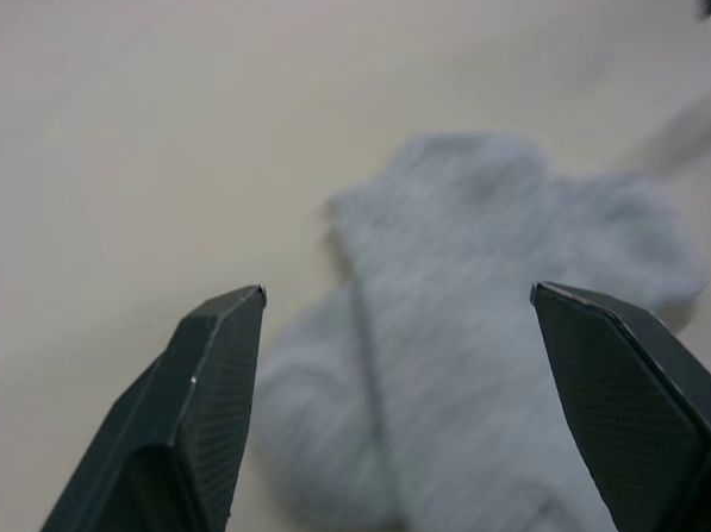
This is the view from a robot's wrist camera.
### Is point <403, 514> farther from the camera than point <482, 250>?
No

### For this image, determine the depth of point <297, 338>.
Somewhere near 15.9 cm.

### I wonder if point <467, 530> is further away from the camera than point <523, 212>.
No

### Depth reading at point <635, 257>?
Maybe 17.7 cm.

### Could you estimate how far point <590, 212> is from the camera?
Estimated at 19.1 cm.

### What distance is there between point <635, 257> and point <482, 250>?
Around 5.7 cm.

